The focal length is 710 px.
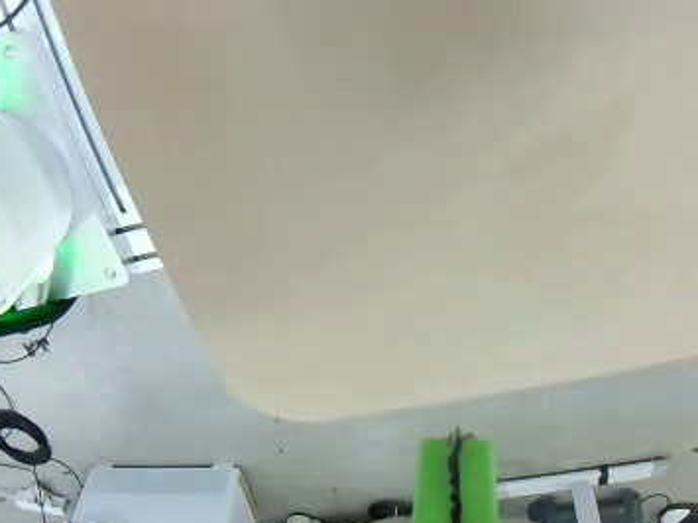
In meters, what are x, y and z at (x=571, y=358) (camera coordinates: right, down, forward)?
(0.144, 0.063, 0.439)

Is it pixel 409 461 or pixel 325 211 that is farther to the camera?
pixel 409 461

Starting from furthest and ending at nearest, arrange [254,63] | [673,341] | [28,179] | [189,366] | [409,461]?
[409,461] → [189,366] → [28,179] → [673,341] → [254,63]

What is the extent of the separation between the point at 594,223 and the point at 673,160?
2.29 inches

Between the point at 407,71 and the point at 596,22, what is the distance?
9.8cm

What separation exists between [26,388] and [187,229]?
1.63 metres

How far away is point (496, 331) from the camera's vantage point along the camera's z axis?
0.43m

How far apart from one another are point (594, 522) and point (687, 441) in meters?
0.35

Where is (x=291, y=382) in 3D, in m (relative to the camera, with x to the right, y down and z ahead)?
(-0.039, 0.081, 0.466)

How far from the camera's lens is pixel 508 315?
0.42m

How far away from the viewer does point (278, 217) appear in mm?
397

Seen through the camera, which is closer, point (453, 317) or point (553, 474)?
point (453, 317)

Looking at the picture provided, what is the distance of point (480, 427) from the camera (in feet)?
5.75

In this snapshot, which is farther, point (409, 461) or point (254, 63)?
point (409, 461)

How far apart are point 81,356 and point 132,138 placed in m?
1.48

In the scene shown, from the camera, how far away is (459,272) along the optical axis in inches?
16.11

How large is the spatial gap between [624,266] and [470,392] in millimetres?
134

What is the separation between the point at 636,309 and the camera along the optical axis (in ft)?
1.36

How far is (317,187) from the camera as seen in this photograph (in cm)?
38.5

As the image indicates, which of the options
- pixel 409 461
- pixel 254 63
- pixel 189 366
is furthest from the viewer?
pixel 409 461

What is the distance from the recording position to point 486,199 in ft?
1.25

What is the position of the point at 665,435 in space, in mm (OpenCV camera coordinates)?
(855, 473, 1738)

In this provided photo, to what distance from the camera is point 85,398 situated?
5.870ft
